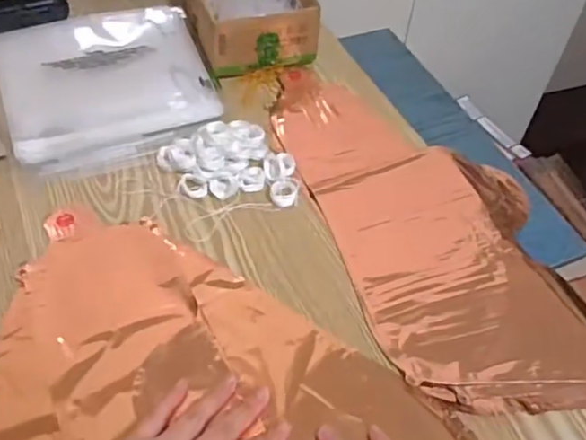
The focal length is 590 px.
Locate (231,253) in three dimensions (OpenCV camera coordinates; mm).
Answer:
(-54, 30, 522)

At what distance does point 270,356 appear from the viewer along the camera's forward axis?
460 millimetres

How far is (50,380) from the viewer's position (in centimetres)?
44.2

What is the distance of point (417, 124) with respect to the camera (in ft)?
2.271

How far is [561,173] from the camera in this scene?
3.044 feet

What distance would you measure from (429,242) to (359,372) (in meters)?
0.151

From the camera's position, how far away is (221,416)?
424mm

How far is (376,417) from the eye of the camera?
0.431 metres

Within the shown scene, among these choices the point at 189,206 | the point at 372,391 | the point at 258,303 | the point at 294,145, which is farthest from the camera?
the point at 294,145

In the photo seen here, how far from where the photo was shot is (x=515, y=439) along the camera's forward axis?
0.429 metres

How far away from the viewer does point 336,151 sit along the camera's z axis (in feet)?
2.004

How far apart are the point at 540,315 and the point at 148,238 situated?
34.7 cm

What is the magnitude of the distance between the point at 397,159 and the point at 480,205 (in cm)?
9.3

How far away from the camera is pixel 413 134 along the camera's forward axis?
630 mm

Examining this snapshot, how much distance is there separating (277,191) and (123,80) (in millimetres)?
230

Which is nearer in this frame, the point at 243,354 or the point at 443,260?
the point at 243,354

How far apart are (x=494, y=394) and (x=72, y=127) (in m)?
0.467

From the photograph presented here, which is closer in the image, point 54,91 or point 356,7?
point 54,91

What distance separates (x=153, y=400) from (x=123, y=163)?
24.9 centimetres

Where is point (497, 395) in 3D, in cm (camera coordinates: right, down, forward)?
(15.7, 13.4, 45.0)

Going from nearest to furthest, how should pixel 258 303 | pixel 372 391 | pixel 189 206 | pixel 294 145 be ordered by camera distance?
1. pixel 372 391
2. pixel 258 303
3. pixel 189 206
4. pixel 294 145

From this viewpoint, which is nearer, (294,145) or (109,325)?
(109,325)

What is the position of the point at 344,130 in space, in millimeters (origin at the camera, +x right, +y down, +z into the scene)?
(55, -96, 635)
